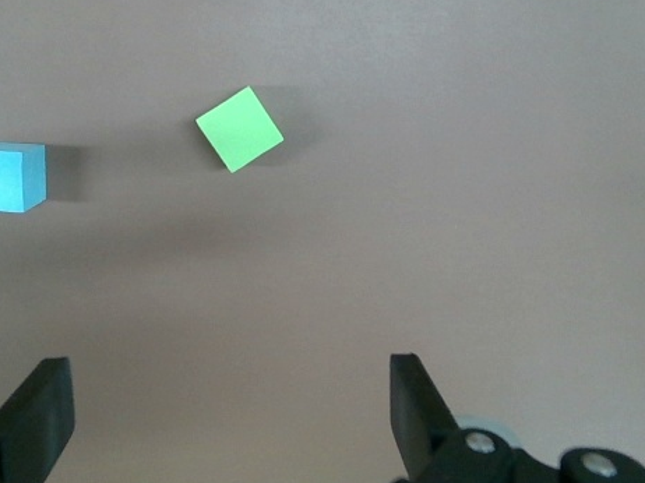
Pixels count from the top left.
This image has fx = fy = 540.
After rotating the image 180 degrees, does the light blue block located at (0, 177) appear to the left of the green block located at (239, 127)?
no
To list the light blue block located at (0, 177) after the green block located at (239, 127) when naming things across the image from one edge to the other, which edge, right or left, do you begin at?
right
